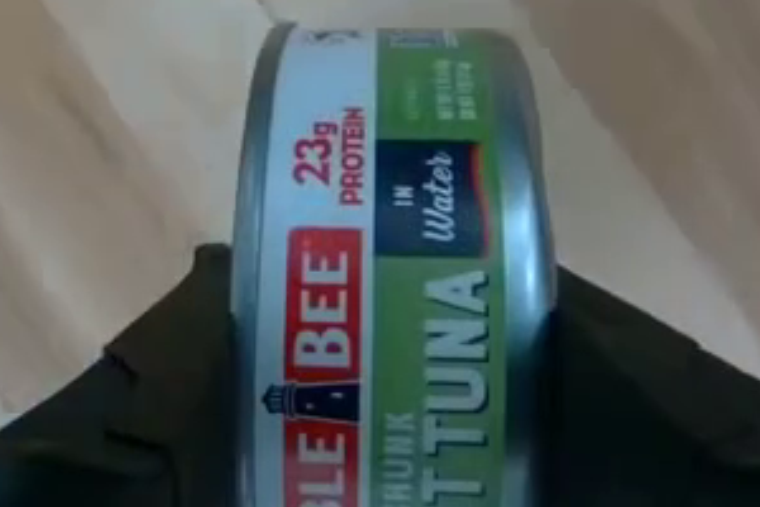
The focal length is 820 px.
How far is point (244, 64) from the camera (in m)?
0.176
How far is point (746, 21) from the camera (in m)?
0.148
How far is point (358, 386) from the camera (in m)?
0.080
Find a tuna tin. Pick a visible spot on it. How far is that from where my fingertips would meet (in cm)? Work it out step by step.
Where the fingertips would meet: pixel (370, 290), depth ≈ 11.0 cm
Tuna tin: pixel (391, 282), depth ≈ 8.2 cm
Forward = object depth − fingertip depth = 8.2 − 11.0 = -2.8 cm
Right of the fingertips ≈ 0.0 cm
Down from the fingertips ≈ -0.6 cm
Straight-line distance = √(forward² + right² + down²) = √((-2.8)² + 0.0² + (-0.6)²) = 2.9 cm
